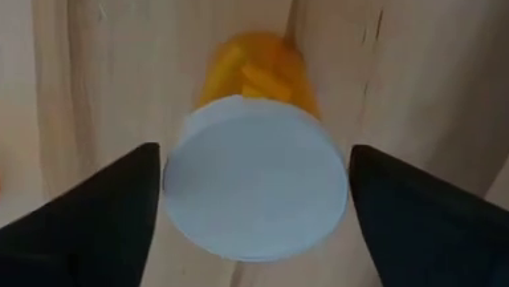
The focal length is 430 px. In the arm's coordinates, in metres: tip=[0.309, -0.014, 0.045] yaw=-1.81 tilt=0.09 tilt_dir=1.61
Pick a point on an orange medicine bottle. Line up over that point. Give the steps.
Orange medicine bottle: at (255, 76)
Spot straight below the gripper: (264, 167)
Error right in the picture ≈ -0.004 m
Error up in the picture ≈ 0.012 m
Picture right, in the arm's axes = (cos(yaw), sin(yaw)) = (cos(-1.81), sin(-1.81)) = (-0.237, -0.972)
Picture up, in the arm's axes = (-sin(yaw), cos(yaw)) = (0.972, -0.237)
Move = error right × picture right + error up × picture up = -0.004 × (-0.237, -0.972) + 0.012 × (0.972, -0.237) = (0.013, 0.001) m
Target = tip + move = (0.309, -0.014) + (0.013, 0.001) = (0.322, -0.013) m
Length of the move = √(0.013² + 0.001²) = 0.013 m
Lined up to begin with (within 0.02 m)? 0.013 < 0.02, so yes
